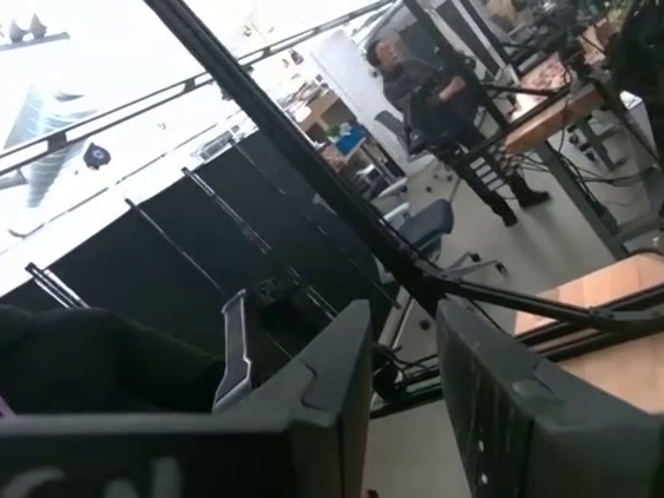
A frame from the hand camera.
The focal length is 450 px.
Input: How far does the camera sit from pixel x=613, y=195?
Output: 190 centimeters
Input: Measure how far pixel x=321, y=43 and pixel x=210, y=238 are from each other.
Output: 254 centimeters
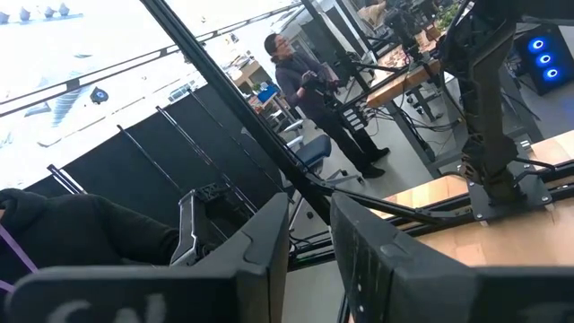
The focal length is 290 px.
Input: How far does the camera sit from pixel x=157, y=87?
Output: 310 centimeters
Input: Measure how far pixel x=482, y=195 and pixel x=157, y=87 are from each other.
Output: 318 centimeters
